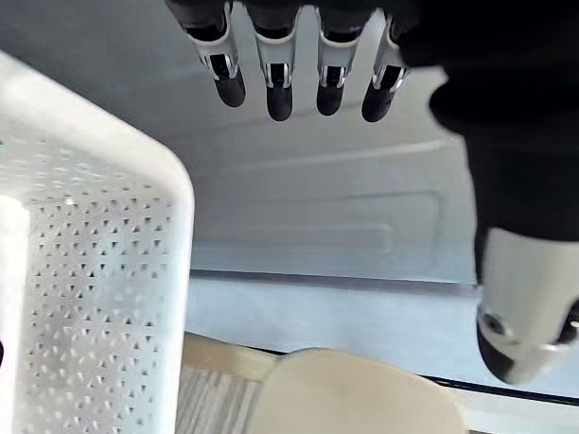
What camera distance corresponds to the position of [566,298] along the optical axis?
8.4 cm

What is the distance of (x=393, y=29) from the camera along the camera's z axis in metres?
0.07

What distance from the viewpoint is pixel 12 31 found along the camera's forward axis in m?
0.23

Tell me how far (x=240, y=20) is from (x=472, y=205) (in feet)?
0.77

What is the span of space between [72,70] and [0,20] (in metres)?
0.06

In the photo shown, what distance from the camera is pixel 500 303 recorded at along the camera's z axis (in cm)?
9.8

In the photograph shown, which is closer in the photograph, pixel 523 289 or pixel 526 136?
pixel 526 136

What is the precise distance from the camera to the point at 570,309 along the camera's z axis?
89mm

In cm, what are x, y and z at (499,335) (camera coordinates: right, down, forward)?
(9.1, 5.1, 12.0)

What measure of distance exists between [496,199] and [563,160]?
2.0 centimetres

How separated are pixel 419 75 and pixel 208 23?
0.15 m

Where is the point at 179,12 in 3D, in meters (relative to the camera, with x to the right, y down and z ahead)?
(-0.037, -0.069, 0.101)

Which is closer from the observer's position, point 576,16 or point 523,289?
point 576,16

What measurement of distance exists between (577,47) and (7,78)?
0.15 meters

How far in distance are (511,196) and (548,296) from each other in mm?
46

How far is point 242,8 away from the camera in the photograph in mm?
191

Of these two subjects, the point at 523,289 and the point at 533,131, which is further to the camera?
the point at 523,289

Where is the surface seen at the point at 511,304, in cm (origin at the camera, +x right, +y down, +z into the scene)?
(7.6, 3.0, 9.6)

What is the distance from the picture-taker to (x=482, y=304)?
0.346 feet

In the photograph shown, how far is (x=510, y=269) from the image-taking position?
8.7 cm

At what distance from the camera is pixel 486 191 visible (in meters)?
0.07
